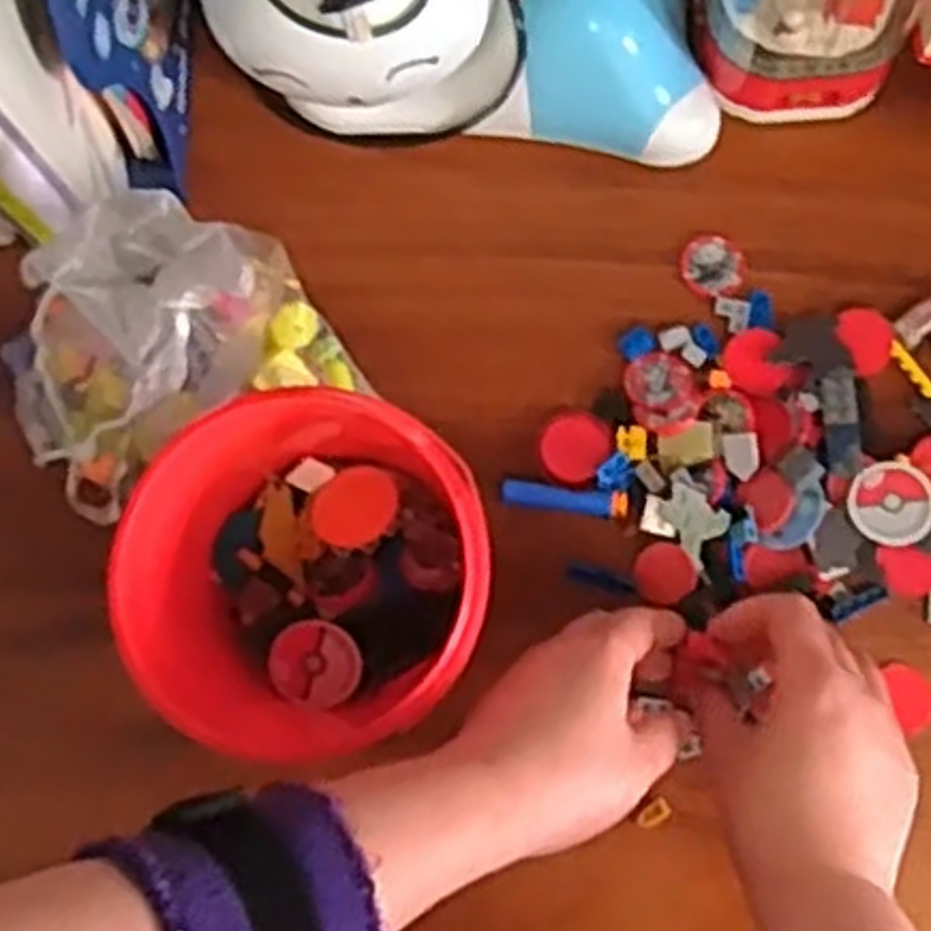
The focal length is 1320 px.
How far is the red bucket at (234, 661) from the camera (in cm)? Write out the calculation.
Endpoints: (105, 576), (492, 576)
Actual size ≈ 16.2 cm
Size in pixels = 492 − 105 = 387 px
Depth = focal length × actual size / size in pixels = 1320 × 16.2 / 387 = 55.3 cm
